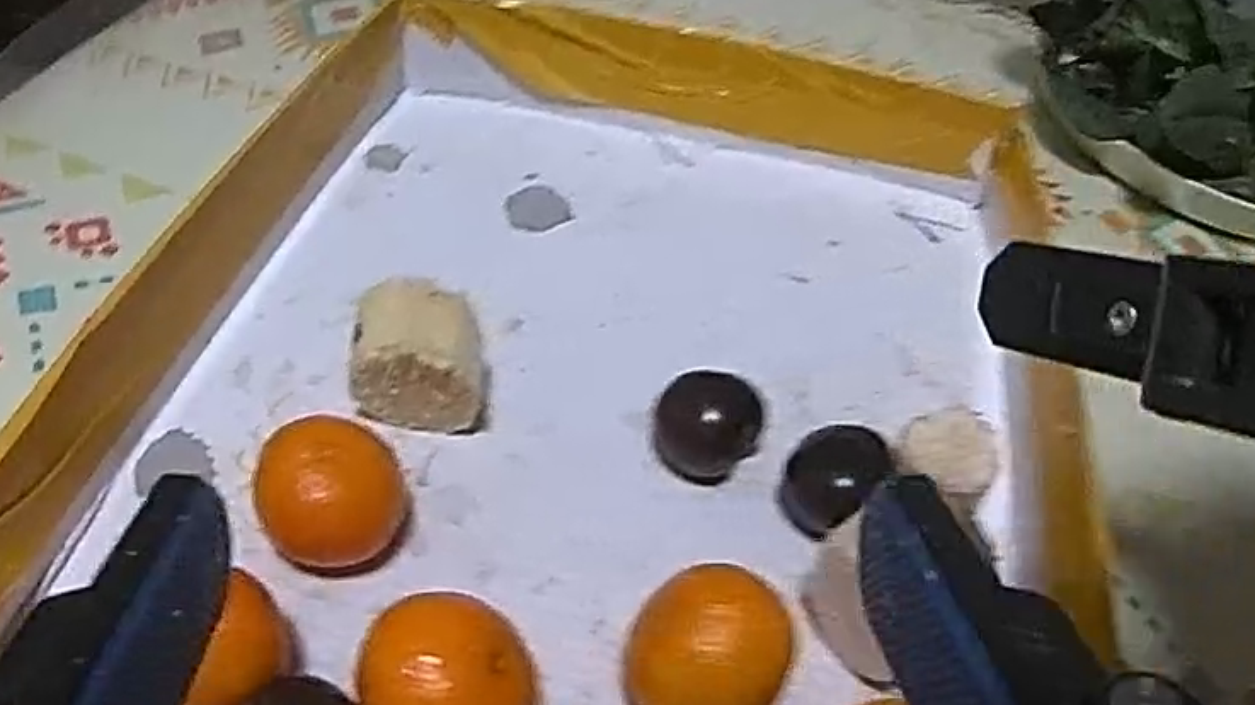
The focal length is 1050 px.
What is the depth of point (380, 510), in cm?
22.2
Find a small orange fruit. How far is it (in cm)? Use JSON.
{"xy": [446, 675], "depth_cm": 17.6}
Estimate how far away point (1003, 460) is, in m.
0.266
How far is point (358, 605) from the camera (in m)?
0.221
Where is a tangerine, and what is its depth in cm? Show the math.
Position in the image: (332, 498)
Edges: (330, 414), (330, 571)
Span in pixels = 571 - 414 = 157 px
Actual span: about 3.5 cm
Depth = focal length * actual span / span in pixels = 1050 * 3.5 / 157 = 23.4 cm
